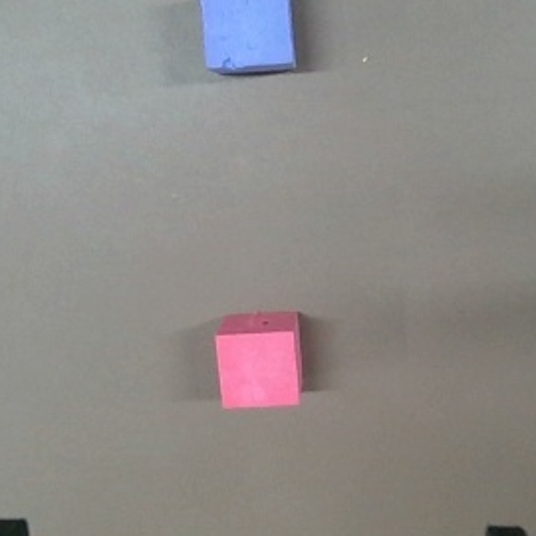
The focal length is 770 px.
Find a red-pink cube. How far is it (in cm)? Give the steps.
Position in the image: (261, 360)
Endpoints: (259, 312), (259, 407)
Size in pixels = 407 - 312 = 95 px
Physical size ≈ 7.6 cm
Distance from the camera = focal length · physical size / size in pixels = 770 · 7.6 / 95 = 61.6 cm
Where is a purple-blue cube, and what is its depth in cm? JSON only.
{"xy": [249, 28], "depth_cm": 53.6}
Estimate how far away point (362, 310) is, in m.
0.633
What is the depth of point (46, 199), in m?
0.620
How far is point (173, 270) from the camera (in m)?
0.630
